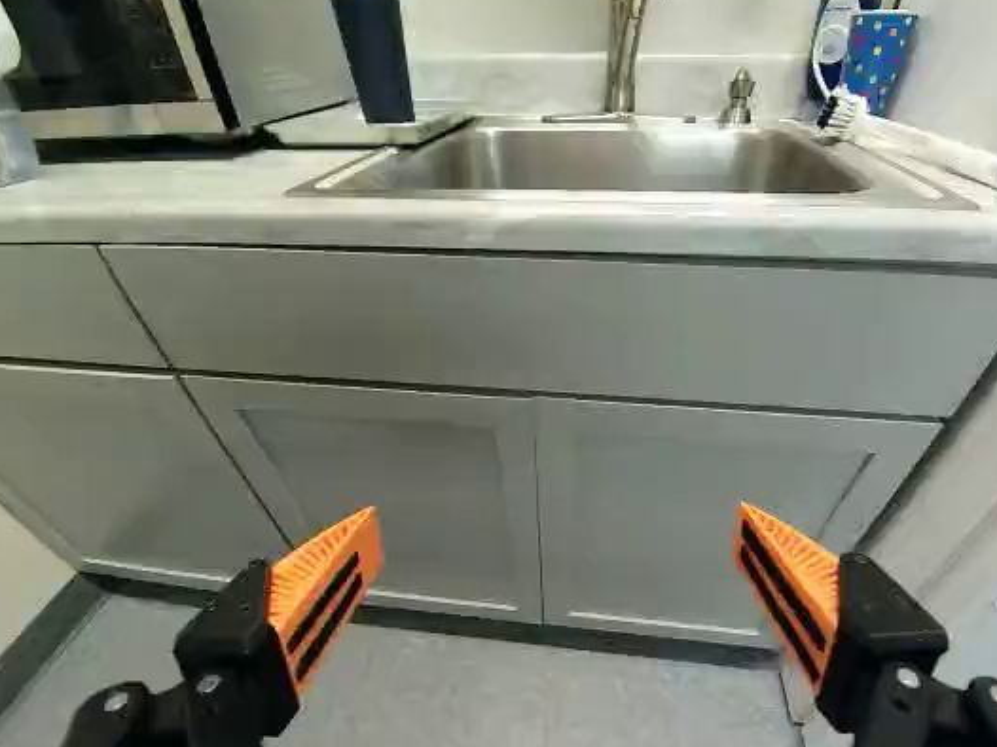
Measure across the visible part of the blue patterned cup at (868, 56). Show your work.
Actual span ≈ 8.1 cm
Endpoints: (848, 51), (903, 66)
Span in the image = √((903 − 848)² + (66 − 51)²) = 57 px
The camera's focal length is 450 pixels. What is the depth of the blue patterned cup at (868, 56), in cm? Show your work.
Depth = focal length × actual span ÷ span in the image = 450 × 8.1 ÷ 57 = 63.9 cm
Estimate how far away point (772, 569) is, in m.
0.149
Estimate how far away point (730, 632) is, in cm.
85.0
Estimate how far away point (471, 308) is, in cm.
45.4
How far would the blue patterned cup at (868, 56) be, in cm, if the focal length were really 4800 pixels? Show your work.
Depth = focal length × actual span ÷ span in the image = 4800 × 8.1 ÷ 57 = 682.1 cm
